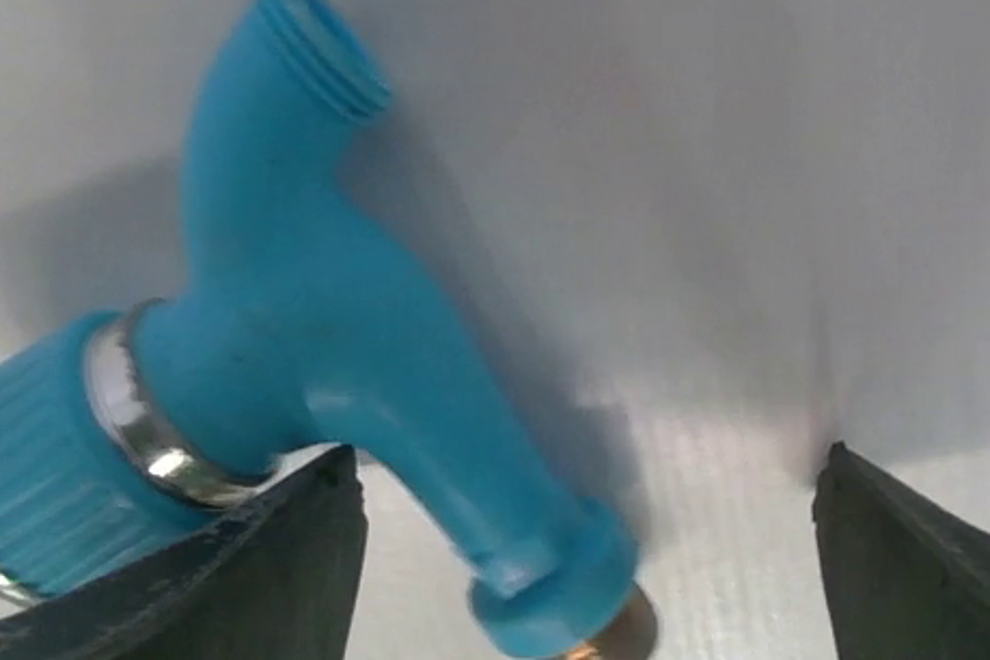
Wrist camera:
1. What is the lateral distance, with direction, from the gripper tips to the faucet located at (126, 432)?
About 5.9 cm left, I think.
